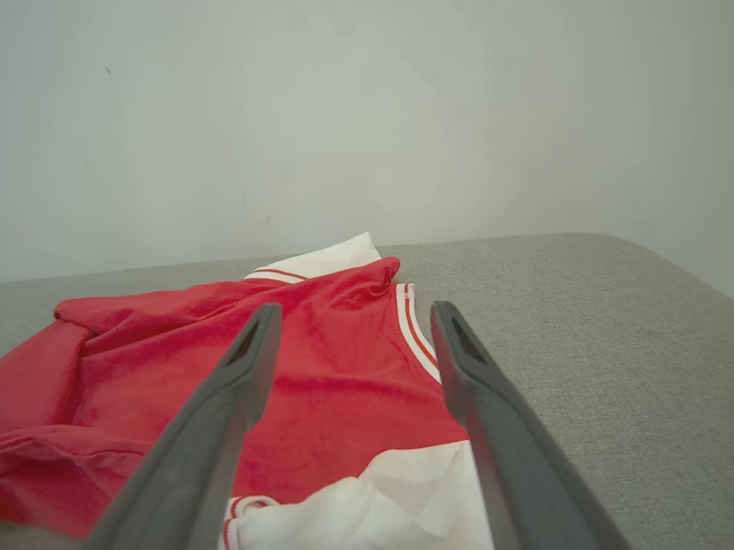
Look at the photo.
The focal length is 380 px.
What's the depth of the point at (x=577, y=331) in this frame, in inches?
11.1
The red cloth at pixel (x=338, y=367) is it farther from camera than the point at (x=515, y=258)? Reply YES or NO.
NO.
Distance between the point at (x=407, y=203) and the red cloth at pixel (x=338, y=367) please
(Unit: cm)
42.6
